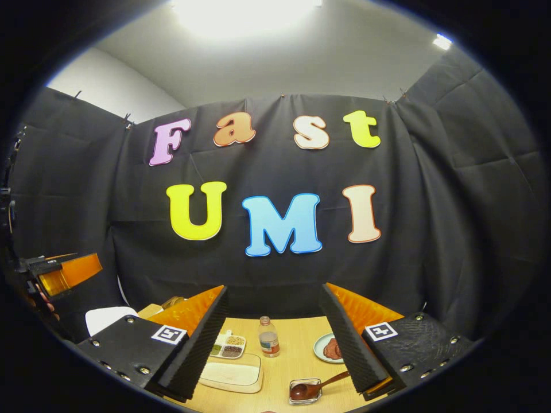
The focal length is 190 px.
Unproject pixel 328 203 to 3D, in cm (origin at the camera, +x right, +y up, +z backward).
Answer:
(24.8, 1.4, -84.0)

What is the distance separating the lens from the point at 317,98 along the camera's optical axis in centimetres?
100.5

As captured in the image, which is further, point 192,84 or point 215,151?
point 192,84

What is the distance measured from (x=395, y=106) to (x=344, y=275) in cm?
133.2

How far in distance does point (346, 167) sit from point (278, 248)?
571mm

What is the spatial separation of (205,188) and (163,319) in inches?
32.98

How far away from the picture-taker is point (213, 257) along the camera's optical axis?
0.79 m

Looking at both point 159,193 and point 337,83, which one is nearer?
point 159,193

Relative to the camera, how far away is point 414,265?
2.361ft

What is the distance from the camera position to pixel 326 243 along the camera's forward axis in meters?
0.80

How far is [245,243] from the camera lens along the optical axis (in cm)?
80.3

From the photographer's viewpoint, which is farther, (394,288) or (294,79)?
(294,79)

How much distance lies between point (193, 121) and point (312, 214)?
36.28 inches

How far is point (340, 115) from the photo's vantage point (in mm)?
969

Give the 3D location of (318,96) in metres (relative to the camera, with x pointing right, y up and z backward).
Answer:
(0.293, 0.844, -1.013)

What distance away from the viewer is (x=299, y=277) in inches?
30.41

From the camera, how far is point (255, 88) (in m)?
1.94

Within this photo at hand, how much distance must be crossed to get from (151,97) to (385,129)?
251.8 centimetres

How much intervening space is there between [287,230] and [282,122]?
0.67 metres

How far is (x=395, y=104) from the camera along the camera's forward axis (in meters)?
0.94

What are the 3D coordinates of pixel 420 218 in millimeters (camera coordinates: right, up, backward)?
(777, -67, -765)
